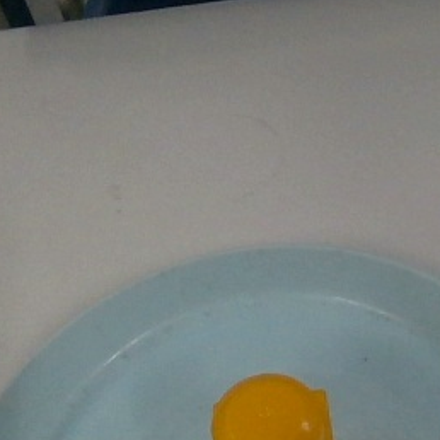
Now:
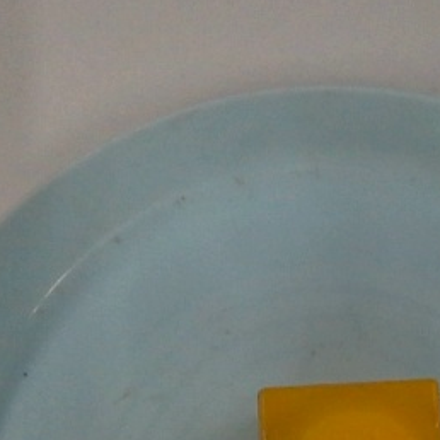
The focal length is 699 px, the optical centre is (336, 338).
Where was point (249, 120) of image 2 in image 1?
[213, 273]
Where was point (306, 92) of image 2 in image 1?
[248, 253]
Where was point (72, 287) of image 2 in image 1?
[93, 387]
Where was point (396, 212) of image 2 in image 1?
[314, 324]
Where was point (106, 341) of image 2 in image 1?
[116, 421]
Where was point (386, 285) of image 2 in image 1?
[310, 370]
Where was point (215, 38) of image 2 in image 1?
[191, 232]
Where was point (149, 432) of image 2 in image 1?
out of view
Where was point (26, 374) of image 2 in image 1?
out of view
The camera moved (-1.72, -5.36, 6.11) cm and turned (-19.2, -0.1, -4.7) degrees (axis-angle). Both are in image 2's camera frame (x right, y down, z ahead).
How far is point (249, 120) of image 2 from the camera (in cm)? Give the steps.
Same point in image 1: (213, 273)
Lens distortion: small
Corrected for the turn = (213, 273) rotated by (19.2, 0.1, 4.7) degrees = (219, 8)
Disparity in y = 8 − 120 = -112 px
Pixels from centre = 8 − 338 = -330 px
Depth = (focal length × move down − pixels from centre × move ahead) / disparity = (699 × (-5.36) − (-330) × 6.11) / (-112) = (-3746.64 − (-2016.3)) / (-112) = -1730.34 / (-112) = 15.4 cm
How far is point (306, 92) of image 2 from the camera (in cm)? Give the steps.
Same point in image 1: (248, 253)
Lens distortion: small
Corrected for the turn = (248, 253) rotated by (19.2, 0.1, 4.7) degrees = (258, -13)
Disparity in y = -13 − 92 = -105 px
Pixels from centre = -13 − 338 = -351 px
Depth = (focal length × move down − pixels from centre × move ahead) / disparity = (699 × (-5.36) − (-351) × 6.11) / (-105) = (-3746.64 − (-2144.61)) / (-105) = -1602.03 / (-105) = 15.3 cm
